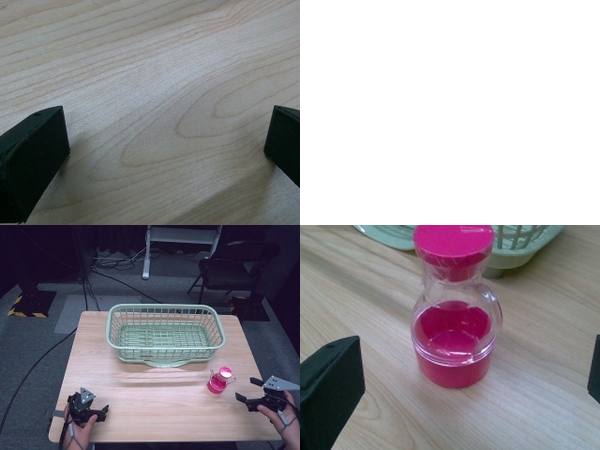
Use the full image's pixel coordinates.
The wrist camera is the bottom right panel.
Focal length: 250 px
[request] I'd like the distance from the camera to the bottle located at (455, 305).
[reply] 15.0 centimetres
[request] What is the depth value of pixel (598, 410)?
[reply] 19.3 centimetres
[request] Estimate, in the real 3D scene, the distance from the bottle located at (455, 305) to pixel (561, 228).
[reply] 19.1 centimetres
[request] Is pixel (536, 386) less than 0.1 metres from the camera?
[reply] No
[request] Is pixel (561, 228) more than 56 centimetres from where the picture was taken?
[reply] No
